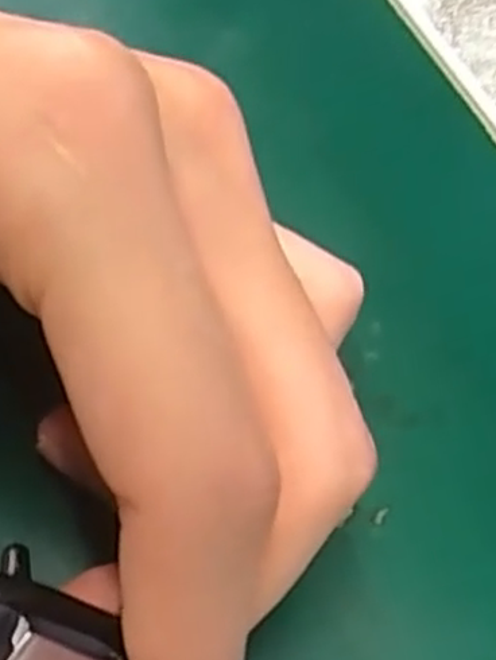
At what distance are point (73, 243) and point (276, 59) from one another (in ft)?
0.450

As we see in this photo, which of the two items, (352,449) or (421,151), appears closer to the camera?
(352,449)

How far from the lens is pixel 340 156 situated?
207mm

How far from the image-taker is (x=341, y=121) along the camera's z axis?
0.212 m

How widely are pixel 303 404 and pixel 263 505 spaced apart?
21mm

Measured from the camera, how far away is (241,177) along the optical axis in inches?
4.99

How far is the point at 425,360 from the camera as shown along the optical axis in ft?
0.601

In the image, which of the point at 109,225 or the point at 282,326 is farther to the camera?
the point at 282,326

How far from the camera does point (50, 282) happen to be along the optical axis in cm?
10.3

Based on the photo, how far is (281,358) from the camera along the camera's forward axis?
0.124 metres

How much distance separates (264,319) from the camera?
12.4 cm

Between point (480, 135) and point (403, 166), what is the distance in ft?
0.076

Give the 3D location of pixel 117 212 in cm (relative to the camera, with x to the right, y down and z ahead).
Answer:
(-1.5, -1.3, 10.3)

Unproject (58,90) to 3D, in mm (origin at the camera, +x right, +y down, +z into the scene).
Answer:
(-21, -26, 103)

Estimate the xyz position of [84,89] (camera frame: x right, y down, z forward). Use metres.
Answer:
(-0.018, -0.027, 0.103)

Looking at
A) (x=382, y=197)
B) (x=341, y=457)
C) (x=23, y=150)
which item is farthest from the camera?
(x=382, y=197)

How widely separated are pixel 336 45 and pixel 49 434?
12.9cm

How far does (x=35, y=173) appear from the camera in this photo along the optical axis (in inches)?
4.00

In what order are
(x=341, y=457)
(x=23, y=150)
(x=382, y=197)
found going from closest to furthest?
(x=23, y=150) → (x=341, y=457) → (x=382, y=197)

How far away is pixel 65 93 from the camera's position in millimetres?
103

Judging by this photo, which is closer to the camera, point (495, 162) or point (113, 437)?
point (113, 437)

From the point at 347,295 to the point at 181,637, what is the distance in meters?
0.074
